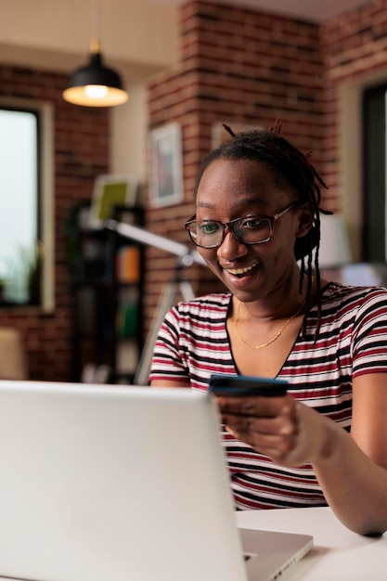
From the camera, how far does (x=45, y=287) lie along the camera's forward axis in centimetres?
598

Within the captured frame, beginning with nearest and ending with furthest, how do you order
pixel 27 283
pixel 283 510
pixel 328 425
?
pixel 328 425 → pixel 283 510 → pixel 27 283

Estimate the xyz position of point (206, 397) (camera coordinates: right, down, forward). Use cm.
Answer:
(1, 10, 71)

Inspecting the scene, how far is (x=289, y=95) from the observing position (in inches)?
198

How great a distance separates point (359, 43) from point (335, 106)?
42 centimetres

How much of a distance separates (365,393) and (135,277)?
4163mm

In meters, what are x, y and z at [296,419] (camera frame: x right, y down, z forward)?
(0.11, 0.14, 0.84)

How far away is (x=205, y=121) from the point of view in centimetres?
471

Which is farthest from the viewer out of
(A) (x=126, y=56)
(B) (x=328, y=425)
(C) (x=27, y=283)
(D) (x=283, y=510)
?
(C) (x=27, y=283)

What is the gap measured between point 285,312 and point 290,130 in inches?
146

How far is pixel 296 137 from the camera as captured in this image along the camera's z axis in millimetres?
5020

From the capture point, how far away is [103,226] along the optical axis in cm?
557

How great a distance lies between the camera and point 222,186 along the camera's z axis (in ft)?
4.37

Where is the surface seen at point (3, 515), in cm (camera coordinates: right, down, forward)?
(-21, 25, 87)

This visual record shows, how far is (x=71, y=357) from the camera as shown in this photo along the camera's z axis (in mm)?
5887

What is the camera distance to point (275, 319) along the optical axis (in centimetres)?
147

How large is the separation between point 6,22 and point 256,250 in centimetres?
356

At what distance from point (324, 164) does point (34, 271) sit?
2.28 meters

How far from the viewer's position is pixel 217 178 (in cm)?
134

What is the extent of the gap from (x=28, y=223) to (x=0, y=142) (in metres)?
0.63

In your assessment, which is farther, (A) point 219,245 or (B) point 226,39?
(B) point 226,39

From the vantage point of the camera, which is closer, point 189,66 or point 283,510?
point 283,510

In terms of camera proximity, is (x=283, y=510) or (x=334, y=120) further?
(x=334, y=120)
